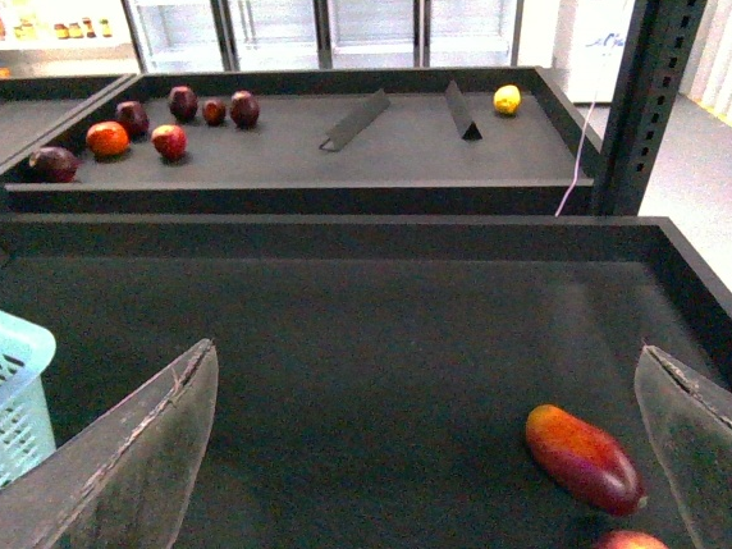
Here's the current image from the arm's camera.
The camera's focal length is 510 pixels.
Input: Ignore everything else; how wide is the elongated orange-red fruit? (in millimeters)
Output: Approximately 65 mm.
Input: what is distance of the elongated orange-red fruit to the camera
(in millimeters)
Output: Approximately 472 mm.
